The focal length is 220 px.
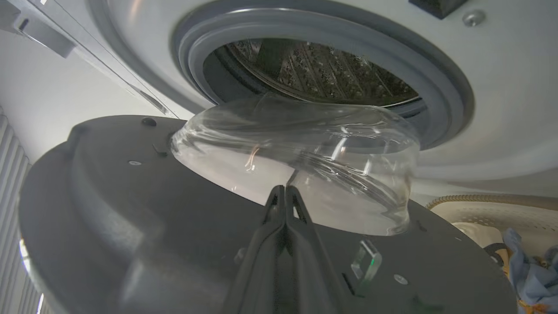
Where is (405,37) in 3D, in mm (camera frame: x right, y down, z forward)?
(64, -59, 107)

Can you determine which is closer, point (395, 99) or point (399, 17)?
point (399, 17)

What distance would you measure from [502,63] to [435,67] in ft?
0.096

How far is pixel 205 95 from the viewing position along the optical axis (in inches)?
11.62

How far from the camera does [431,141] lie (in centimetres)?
25.8

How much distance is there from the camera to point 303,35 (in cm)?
12.7

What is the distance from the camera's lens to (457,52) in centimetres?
10.7

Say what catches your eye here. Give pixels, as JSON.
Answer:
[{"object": "glass bowl", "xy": [305, 174]}]

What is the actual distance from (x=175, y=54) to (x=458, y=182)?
0.459 meters

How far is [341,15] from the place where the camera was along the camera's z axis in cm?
10.8

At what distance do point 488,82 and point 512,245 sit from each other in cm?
35.0

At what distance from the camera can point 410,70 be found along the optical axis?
12.9cm

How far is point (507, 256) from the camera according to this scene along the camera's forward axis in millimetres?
311

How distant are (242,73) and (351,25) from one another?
24.5 centimetres

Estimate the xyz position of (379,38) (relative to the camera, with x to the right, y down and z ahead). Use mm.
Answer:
(54, -61, 112)

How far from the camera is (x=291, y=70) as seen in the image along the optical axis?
39.3cm

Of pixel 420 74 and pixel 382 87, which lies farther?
pixel 382 87

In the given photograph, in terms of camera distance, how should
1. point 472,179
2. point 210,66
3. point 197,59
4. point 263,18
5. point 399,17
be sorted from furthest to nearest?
1. point 472,179
2. point 210,66
3. point 197,59
4. point 263,18
5. point 399,17
